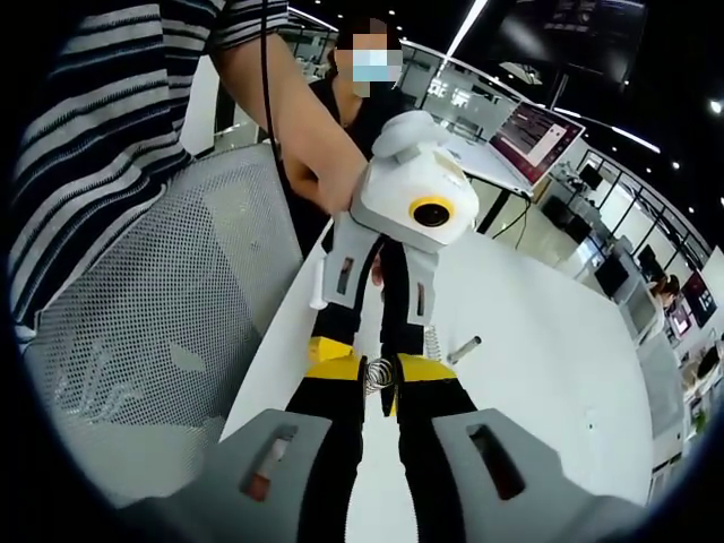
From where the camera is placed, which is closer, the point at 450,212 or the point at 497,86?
the point at 450,212

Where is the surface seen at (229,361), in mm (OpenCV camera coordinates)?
(-151, 107, 204)

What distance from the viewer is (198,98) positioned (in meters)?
1.495

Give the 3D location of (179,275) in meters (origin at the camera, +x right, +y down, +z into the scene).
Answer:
(-0.161, 0.013, 0.152)

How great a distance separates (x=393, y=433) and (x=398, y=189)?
0.750 ft

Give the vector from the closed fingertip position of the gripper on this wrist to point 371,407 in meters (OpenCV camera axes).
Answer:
(-0.005, 0.092, 0.090)

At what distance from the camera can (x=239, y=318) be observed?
22.3 centimetres

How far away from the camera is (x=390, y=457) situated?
0.177 m

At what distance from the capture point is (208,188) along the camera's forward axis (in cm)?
17.2

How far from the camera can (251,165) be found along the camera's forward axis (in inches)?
8.49

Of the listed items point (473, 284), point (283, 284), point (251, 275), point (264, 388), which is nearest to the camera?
point (264, 388)

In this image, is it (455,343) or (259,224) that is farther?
(455,343)

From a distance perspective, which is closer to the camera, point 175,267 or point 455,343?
point 175,267

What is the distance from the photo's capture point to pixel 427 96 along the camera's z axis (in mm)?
4106

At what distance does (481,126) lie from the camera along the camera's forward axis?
407.8 centimetres

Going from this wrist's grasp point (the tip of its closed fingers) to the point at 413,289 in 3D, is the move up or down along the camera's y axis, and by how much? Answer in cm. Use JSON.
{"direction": "up", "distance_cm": 4.1}

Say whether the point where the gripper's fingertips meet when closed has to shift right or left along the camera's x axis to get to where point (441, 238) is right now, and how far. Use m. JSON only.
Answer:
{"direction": "right", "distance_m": 0.041}

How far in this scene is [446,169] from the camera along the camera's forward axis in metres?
0.125

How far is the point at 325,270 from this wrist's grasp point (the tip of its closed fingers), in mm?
68

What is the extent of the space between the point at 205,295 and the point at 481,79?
18.219ft

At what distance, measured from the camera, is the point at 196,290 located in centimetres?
17.0

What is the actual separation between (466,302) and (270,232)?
0.319 metres

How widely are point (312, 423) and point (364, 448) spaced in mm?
187

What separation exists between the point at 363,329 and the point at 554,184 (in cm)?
489.0

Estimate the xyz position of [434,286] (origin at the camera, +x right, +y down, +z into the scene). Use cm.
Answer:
(10.3, 4.4, 38.3)

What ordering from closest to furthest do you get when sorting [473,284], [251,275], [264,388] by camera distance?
[264,388] < [251,275] < [473,284]

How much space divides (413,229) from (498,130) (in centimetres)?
82.9
